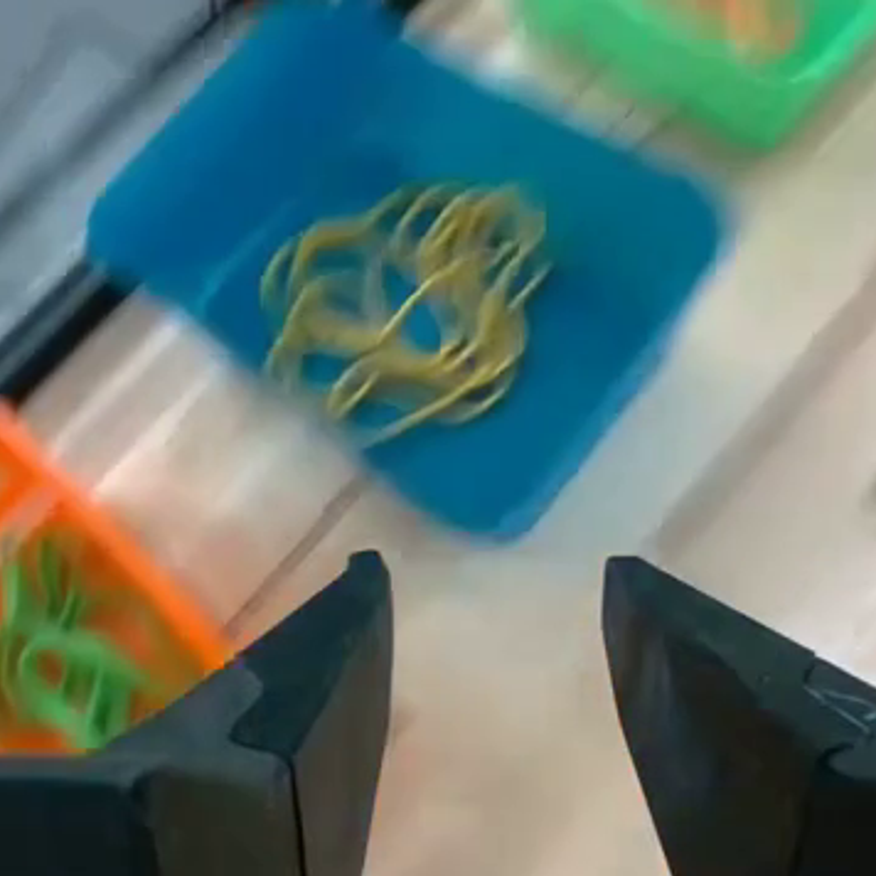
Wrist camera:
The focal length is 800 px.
Prompt: Left/right offset of the blue basket located at (x=330, y=119) with respect to the end effector (centimetres)? A rough figure will do.
Response: Seen from the wrist camera, the blue basket located at (x=330, y=119) is offset from the fingertips by 5 cm left.

Prompt: Would moving the gripper 20 cm in its pointing direction leave it still before the blue basket located at (x=330, y=119)?
Response: Yes.

Prompt: In the gripper's own frame, where vertically is the blue basket located at (x=330, y=119) compared with the gripper's line of pointing (centimetres)? A rough figure will do.
Response: The TCP, moving up or down in the tool frame to center on the blue basket located at (x=330, y=119), needs to go 7 cm up.

